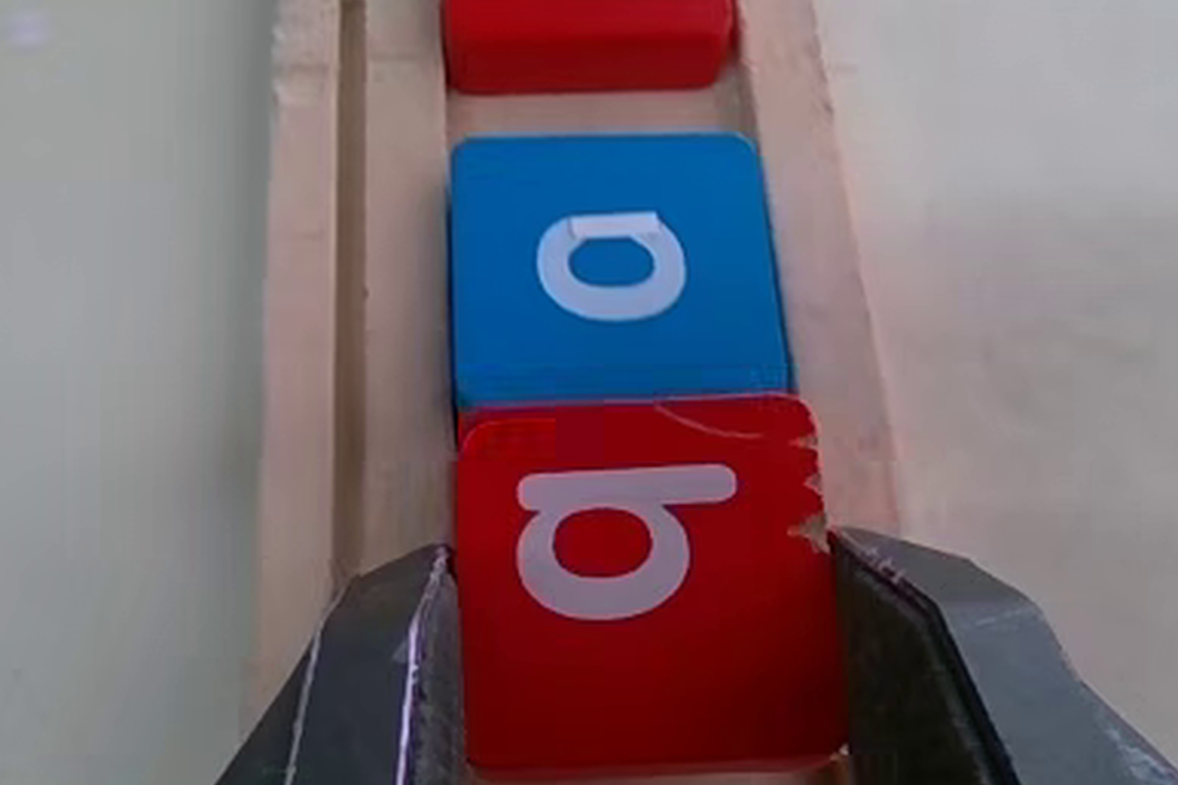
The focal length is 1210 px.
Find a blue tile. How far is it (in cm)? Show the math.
Location: (611, 273)
Edge pixels: (451, 276), (771, 256)
Apparent size = √((771 − 451)² + (276 − 256)²) = 321 px
Real size ≈ 3.1 cm
Depth = focal length × real size ÷ apparent size = 1210 × 3.1 ÷ 321 = 11.7 cm
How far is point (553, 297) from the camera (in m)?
0.116
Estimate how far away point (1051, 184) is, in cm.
13.2
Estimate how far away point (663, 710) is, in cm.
9.2
